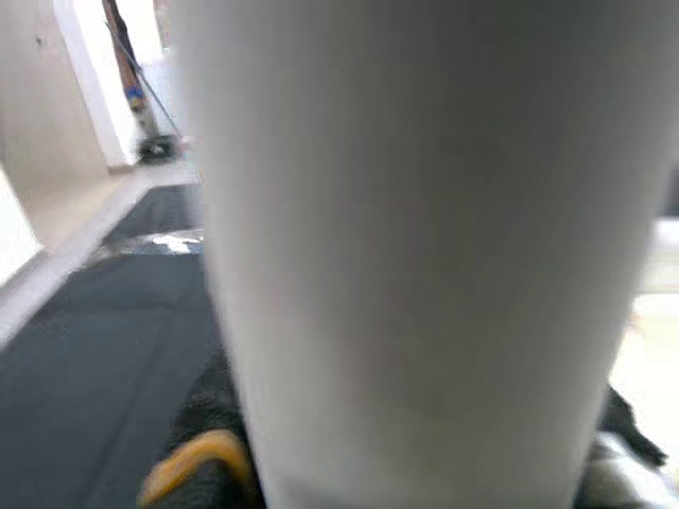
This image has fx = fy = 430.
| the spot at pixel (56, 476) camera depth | 26 cm |
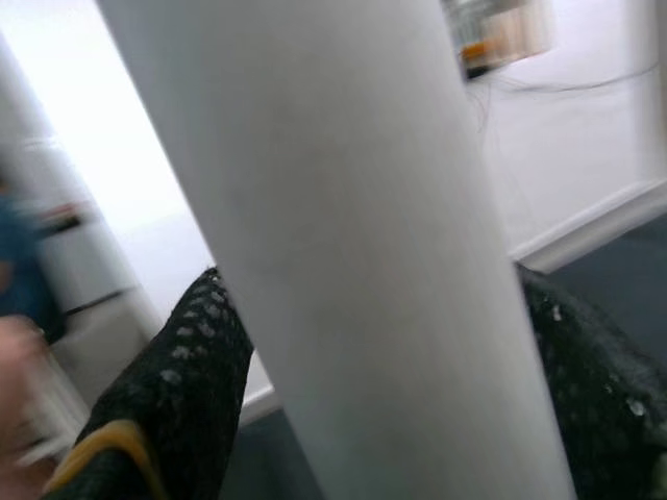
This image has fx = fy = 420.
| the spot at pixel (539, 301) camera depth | 7 cm |
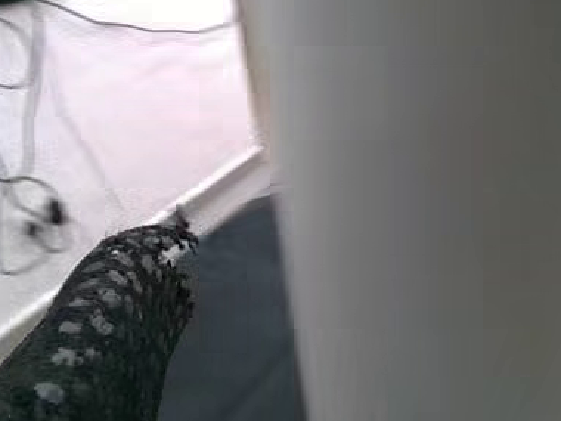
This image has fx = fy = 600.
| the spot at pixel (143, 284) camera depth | 8 cm |
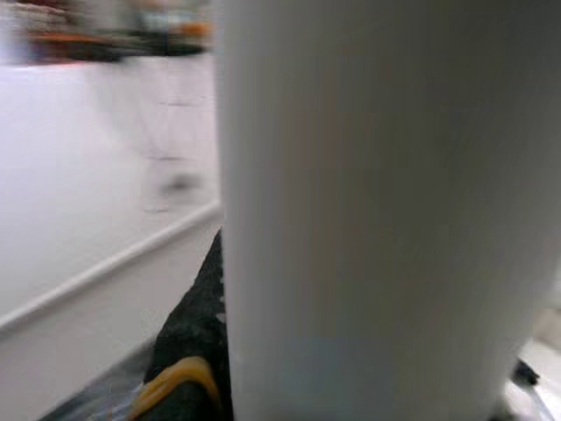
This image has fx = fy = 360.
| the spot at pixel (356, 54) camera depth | 4 cm |
